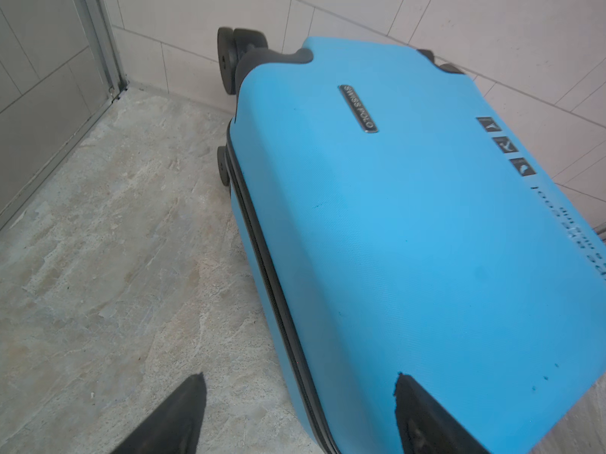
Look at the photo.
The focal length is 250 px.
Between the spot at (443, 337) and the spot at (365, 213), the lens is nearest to the spot at (443, 337).
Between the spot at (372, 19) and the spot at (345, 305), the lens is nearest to the spot at (345, 305).
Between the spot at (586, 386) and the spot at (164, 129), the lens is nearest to the spot at (586, 386).
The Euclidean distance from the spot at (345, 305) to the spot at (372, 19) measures 44.5 cm.
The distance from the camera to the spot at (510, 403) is 13.1 cm.
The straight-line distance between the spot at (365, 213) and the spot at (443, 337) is 7.9 cm.
